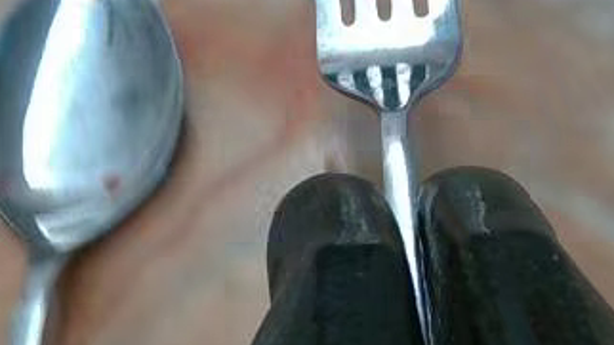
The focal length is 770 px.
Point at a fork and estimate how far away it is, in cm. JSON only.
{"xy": [382, 60], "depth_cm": 13.0}
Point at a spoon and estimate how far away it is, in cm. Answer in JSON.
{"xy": [81, 86], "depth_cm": 13.2}
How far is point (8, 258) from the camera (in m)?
0.137
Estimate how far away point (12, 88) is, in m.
0.137
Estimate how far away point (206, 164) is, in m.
0.145
